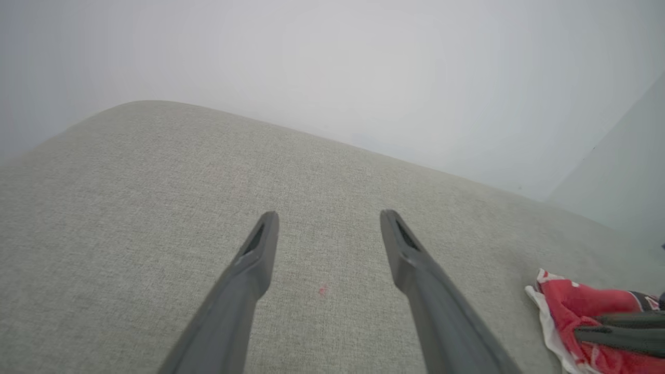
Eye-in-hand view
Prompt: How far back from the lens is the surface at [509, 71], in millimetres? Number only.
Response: 539

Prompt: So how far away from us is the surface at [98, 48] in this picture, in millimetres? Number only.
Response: 503

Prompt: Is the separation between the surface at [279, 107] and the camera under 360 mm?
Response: no

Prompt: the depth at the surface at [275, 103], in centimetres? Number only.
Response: 57.6

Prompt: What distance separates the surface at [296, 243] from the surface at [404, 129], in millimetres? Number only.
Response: 464

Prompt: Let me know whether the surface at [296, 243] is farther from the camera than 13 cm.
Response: yes

